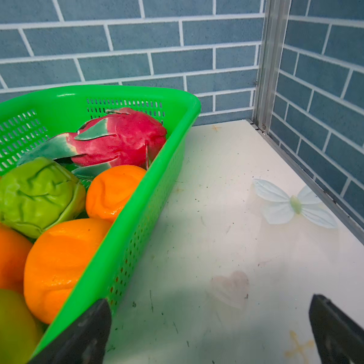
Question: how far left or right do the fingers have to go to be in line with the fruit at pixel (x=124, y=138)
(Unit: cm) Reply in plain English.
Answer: Estimate: 9.3cm left.

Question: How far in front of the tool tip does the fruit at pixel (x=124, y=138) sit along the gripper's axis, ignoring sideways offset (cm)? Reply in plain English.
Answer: About 17.9cm.

